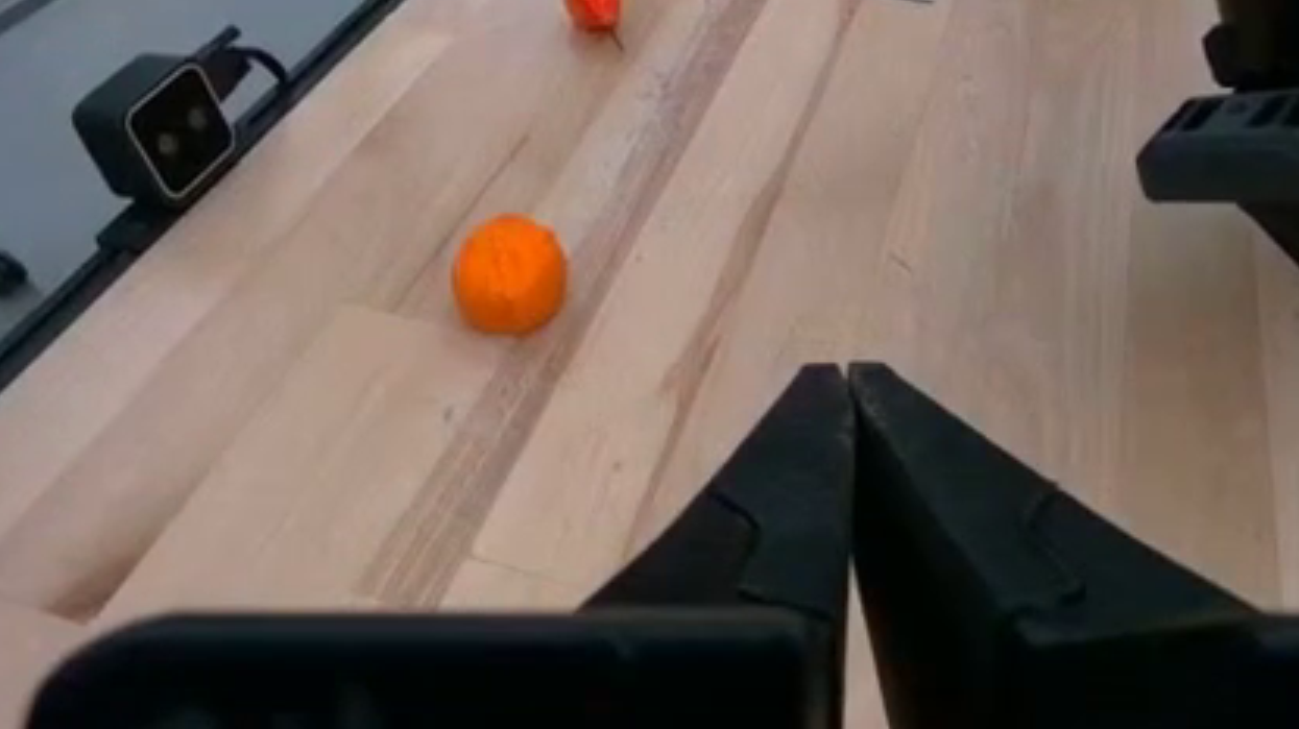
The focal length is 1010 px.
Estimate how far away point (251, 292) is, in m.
0.380
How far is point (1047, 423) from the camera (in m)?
0.334
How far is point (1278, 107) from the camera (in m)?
0.303
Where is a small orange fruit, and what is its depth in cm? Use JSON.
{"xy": [508, 273], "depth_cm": 35.3}
